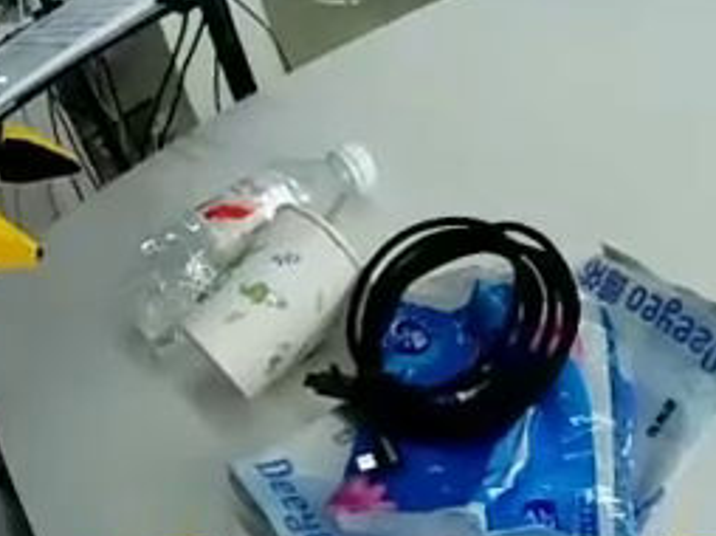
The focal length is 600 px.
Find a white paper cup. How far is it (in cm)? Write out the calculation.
Pixel: (280, 300)
Opposite edges: (217, 366), (336, 234)
Size in pixels = √((336 − 217)² + (366 − 234)²) = 178 px
Physical size ≈ 8.2 cm
Distance = focal length × physical size / size in pixels = 600 × 8.2 / 178 = 27.6 cm
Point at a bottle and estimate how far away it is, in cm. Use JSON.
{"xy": [193, 252], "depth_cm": 31.0}
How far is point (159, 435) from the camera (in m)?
0.276
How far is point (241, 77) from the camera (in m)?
0.713
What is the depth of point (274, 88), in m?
0.590
